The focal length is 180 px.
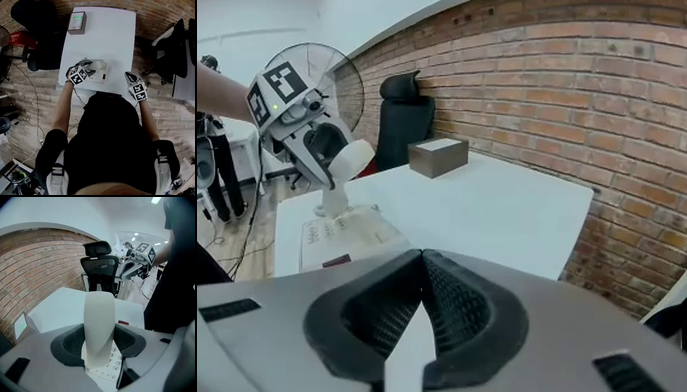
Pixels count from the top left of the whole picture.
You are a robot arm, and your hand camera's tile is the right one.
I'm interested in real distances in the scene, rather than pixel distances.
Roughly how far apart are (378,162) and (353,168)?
1.070m

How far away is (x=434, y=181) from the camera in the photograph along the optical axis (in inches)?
23.96

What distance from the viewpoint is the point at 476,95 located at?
0.753 meters

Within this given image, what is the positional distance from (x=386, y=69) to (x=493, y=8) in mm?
935

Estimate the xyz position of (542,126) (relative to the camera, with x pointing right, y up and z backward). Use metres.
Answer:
(0.384, 0.247, -0.619)

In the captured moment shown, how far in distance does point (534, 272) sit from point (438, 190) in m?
0.340

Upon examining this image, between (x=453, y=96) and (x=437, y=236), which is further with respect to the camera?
(x=453, y=96)

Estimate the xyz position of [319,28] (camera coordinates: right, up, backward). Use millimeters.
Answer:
(-1757, 2381, -1613)

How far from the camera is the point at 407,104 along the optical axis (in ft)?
3.141

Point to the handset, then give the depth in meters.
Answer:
[346, 161], 0.216 meters

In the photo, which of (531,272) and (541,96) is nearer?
(531,272)

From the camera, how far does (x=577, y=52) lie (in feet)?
1.375

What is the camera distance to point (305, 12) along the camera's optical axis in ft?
4.460

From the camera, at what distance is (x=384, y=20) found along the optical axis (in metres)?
0.759

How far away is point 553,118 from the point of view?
57.8cm

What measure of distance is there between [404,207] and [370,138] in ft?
5.012

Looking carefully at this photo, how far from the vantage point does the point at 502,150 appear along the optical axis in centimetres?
78.0
